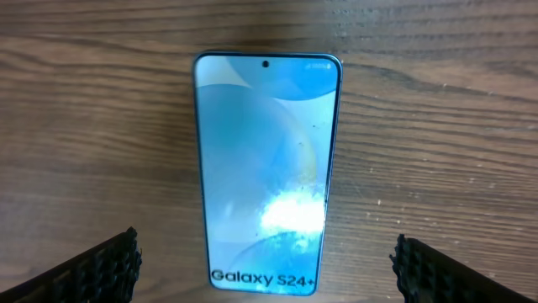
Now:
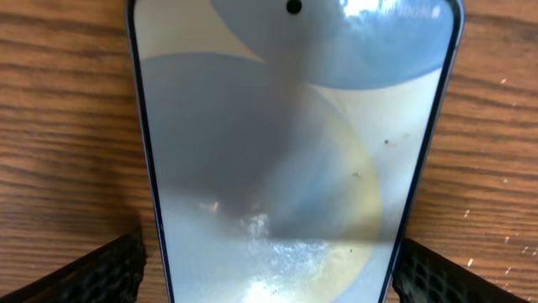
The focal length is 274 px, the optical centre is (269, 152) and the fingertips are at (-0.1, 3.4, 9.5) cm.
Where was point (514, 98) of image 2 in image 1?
[383, 104]
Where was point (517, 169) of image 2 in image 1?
[394, 144]
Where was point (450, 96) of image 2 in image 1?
[350, 104]
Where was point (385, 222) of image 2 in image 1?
[319, 170]
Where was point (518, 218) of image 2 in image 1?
[401, 173]
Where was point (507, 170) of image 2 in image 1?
[388, 144]
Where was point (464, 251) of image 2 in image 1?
[374, 194]
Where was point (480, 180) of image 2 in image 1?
[375, 150]
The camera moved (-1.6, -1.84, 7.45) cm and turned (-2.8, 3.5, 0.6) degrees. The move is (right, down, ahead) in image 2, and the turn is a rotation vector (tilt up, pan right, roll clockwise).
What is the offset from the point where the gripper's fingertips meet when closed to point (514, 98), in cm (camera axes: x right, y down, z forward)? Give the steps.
In image 1: (383, 104)
Lens distortion: small
With the camera's turn undone = (383, 104) rotated by (2.8, -3.5, -0.6) degrees = (364, 90)
Parallax in x = 364 − 514 = -150 px
Pixels from centre = 364 − 269 = 95 px
Depth = (focal length × move right − pixels from centre × move ahead) ÷ parallax = (274 × (-1.6) − 95 × 7.45) ÷ (-150) = (-438.4 − 707.75) ÷ (-150) = -1146.15 ÷ (-150) = 7.6 cm
Right of the camera = (x − centre x) × depth ÷ focal length = (514 − 269) × 7.6 ÷ 274 = 6.8 cm
Down from the camera = (y − centre y) × depth ÷ focal length = (98 − 152) × 7.6 ÷ 274 = -1.5 cm
From the fingertips = (right, down, depth) − fingertips = (6.8, -1.5, 7.6) − (-0.1, 3.4, 9.5) = (6.9, -4.9, -1.9) cm
If I closed now, would that point be between the fingertips? no
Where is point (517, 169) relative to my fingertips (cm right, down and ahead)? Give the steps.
In image 1: (394, 144)
Lens distortion: small
With the camera's turn undone = (394, 144) rotated by (2.8, -3.5, -0.6) degrees = (374, 130)
Parallax in x = 374 − 517 = -143 px
Pixels from centre = 374 − 269 = 105 px
Depth = (focal length × move right − pixels from centre × move ahead) ÷ parallax = (274 × (-1.6) − 105 × 7.45) ÷ (-143) = (-438.4 − 782.25) ÷ (-143) = -1220.65 ÷ (-143) = 8.5 cm
Right of the camera = (x − centre x) × depth ÷ focal length = (517 − 269) × 8.5 ÷ 274 = 7.7 cm
Down from the camera = (y − centre y) × depth ÷ focal length = (169 − 152) × 8.5 ÷ 274 = 0.5 cm
From the fingertips = (right, down, depth) − fingertips = (7.7, 0.5, 8.5) − (-0.1, 3.4, 9.5) = (7.8, -2.9, -1.0) cm
If I closed now, would that point be between the fingertips? no
